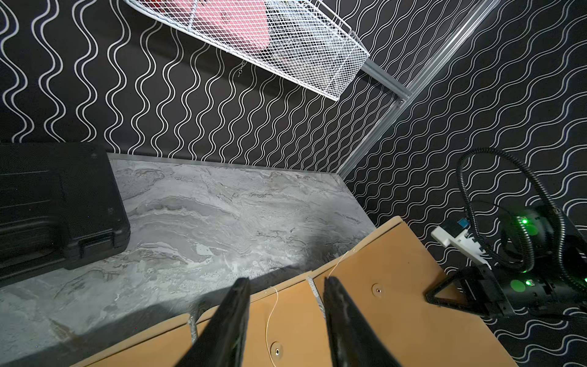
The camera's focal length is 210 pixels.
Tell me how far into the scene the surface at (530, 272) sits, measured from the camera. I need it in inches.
10.3
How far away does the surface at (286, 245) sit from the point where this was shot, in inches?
20.1
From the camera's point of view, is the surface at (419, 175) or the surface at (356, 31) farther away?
surface at (419, 175)
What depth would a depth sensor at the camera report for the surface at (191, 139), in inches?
20.4
